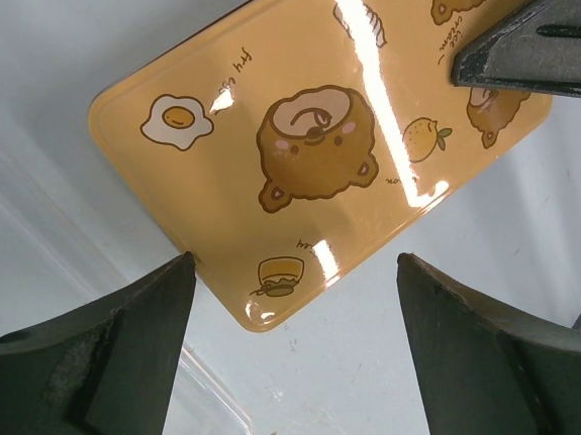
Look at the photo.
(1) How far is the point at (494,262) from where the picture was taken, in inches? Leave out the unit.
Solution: 13.5
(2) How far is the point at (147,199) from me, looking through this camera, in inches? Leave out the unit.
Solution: 5.4
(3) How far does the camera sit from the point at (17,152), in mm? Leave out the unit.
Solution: 157
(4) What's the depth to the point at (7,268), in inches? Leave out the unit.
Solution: 6.4
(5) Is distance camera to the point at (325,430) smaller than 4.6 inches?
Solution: no
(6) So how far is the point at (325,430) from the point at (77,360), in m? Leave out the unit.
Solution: 0.240
